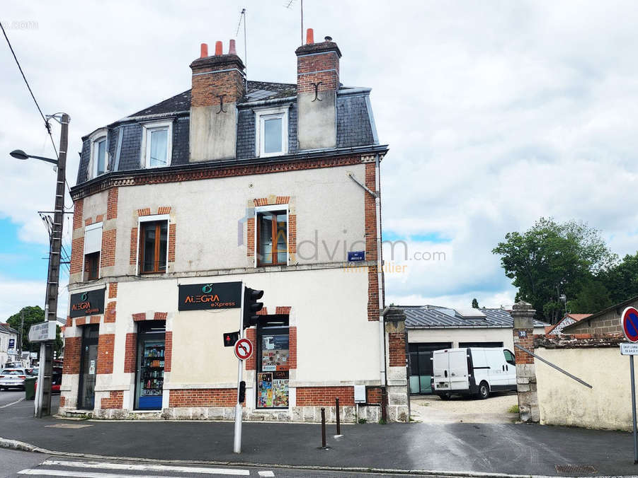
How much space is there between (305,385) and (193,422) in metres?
3.15

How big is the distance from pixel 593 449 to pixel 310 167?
10008 mm

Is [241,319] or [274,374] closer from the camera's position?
[241,319]

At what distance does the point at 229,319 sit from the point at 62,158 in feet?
23.5

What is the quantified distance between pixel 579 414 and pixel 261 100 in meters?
12.3

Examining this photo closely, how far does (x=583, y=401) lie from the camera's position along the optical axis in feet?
44.5

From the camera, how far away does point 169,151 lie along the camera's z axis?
1822cm

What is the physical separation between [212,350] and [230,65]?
875 cm

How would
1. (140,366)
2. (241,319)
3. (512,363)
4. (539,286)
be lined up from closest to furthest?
(241,319) → (140,366) → (512,363) → (539,286)

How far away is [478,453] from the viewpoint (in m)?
10.8

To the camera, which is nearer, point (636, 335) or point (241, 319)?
point (636, 335)

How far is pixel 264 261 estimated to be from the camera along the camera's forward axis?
16877 mm

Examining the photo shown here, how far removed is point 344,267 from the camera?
52.2 feet

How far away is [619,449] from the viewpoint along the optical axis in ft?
35.5

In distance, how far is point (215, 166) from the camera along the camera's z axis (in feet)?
56.9

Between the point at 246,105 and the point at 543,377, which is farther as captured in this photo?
the point at 246,105

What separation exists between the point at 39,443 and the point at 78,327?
255 inches

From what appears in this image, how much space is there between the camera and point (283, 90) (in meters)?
19.2

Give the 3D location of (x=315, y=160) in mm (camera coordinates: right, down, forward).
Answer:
(-98, -2232, 16670)

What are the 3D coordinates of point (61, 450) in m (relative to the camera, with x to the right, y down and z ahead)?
(-5.01, 4.14, 11.57)

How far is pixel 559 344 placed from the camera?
1401 cm

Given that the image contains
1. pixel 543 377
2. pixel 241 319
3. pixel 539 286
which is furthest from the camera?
pixel 539 286

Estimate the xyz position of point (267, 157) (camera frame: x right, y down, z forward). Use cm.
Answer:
(-150, -238, 1705)
